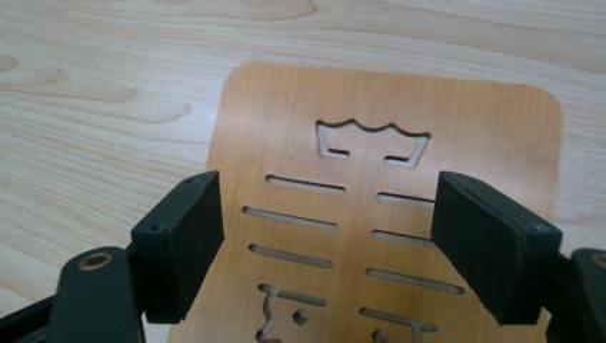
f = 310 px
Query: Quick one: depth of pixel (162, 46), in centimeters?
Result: 16.0 centimeters.
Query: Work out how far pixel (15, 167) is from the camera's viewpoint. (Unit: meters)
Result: 0.166 meters.
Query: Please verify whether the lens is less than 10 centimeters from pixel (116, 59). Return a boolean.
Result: False
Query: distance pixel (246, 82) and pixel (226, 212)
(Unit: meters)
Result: 0.062 meters.
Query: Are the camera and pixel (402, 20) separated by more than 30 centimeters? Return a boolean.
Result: False
